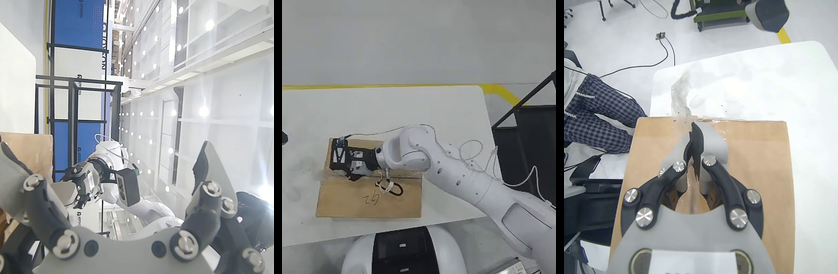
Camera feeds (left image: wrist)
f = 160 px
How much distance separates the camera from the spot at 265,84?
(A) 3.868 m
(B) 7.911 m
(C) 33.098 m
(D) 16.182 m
(A)
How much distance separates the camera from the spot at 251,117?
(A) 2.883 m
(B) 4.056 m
(B)
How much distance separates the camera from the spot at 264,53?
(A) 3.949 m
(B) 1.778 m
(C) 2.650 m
(A)
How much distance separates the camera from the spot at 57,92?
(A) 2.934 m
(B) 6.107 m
(A)
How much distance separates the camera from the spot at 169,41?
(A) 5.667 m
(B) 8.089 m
(A)
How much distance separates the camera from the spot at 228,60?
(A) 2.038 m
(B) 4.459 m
(B)
